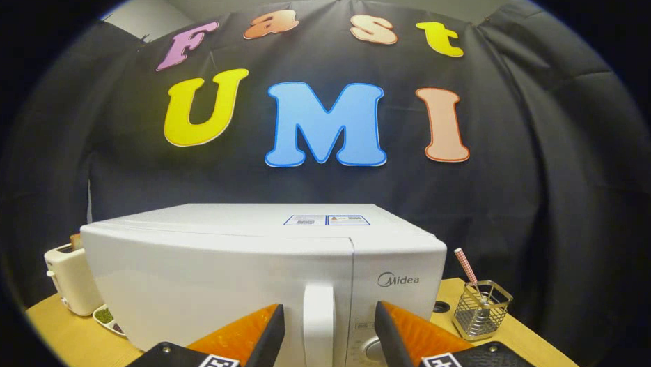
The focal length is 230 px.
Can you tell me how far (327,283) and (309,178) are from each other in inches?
19.20

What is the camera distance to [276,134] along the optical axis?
2.064 ft

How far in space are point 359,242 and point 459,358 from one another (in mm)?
108

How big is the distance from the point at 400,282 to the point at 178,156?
74.3 centimetres

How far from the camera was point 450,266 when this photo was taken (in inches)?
21.77

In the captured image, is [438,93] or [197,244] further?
[438,93]

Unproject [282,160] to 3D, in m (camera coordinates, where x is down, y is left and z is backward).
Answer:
(-0.074, 0.119, -0.622)

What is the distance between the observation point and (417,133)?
2.027 ft

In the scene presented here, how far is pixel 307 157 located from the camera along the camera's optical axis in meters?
0.622

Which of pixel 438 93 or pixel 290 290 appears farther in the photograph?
pixel 438 93

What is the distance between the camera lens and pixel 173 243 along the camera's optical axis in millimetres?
144

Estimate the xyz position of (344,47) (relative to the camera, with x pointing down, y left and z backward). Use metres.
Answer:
(-0.554, -0.062, -0.660)

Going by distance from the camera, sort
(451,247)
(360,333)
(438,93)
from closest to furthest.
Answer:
(360,333) < (451,247) < (438,93)

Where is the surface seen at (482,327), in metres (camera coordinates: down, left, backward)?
(0.258, -0.263, -0.234)

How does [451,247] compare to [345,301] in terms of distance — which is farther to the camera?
[451,247]

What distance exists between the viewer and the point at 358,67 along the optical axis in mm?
649

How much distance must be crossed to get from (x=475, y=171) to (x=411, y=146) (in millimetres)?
214

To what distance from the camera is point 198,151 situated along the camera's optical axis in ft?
2.062

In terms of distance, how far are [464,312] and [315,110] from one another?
2.200 feet

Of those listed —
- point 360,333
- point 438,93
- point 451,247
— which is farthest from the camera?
point 438,93

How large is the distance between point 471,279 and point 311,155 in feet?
1.674

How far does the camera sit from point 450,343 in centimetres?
6.8

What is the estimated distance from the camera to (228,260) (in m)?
0.141
